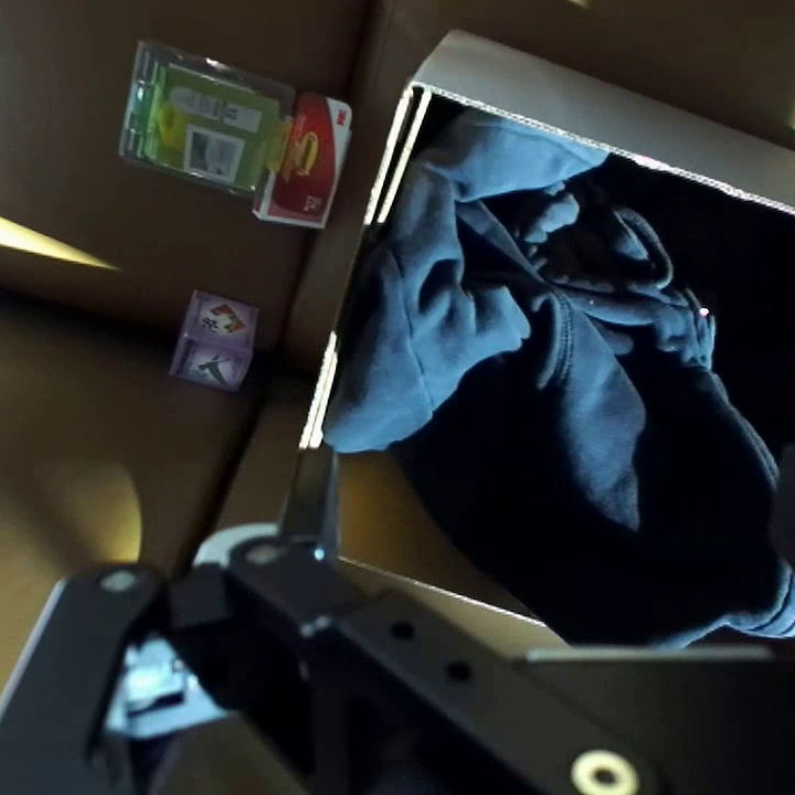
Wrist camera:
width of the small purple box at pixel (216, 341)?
7 cm
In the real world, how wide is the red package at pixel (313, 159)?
5 cm
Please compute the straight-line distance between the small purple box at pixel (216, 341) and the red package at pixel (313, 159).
18 cm
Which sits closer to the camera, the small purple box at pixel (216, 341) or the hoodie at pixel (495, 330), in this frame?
The hoodie
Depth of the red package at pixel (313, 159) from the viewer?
70 cm
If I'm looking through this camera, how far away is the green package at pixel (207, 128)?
66 cm
